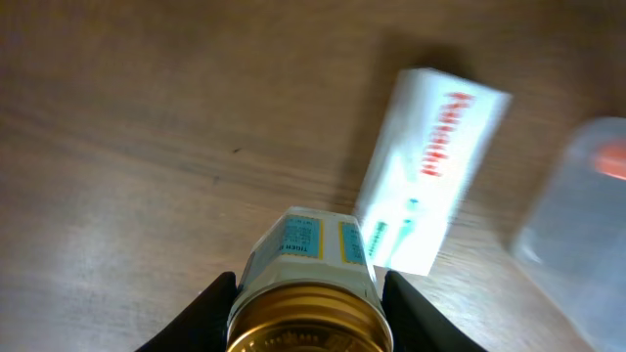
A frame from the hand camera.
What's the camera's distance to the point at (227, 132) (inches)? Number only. 7.7
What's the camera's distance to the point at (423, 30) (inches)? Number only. 7.1
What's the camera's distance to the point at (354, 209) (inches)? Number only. 8.4
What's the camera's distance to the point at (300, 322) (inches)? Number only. 2.6
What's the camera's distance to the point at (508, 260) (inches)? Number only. 9.1
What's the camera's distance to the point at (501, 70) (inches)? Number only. 7.4
